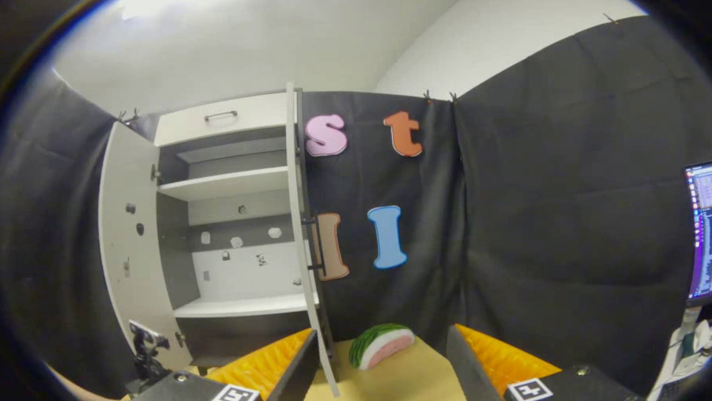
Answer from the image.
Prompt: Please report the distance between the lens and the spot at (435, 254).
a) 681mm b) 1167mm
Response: b

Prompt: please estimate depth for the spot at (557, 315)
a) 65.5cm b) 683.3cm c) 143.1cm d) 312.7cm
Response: a

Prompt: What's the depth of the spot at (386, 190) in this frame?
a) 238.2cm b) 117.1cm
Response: b

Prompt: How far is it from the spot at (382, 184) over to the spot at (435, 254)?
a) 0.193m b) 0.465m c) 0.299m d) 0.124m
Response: b

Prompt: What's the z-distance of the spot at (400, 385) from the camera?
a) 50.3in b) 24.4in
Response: b

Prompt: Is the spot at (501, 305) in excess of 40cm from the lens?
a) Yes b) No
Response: a

